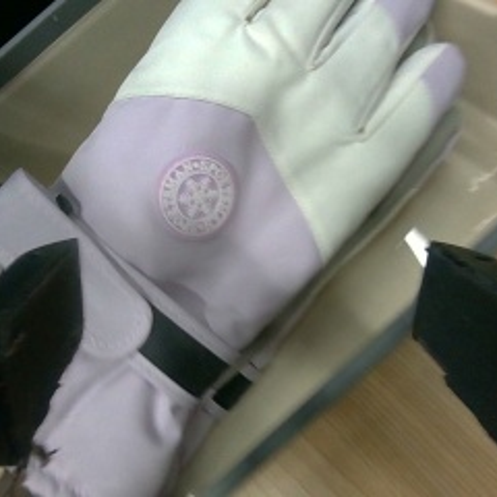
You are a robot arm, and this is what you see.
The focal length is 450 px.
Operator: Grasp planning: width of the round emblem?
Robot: 2.7 centimeters
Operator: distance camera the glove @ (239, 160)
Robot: 16.5 centimeters
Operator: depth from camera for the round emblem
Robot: 16.1 centimeters
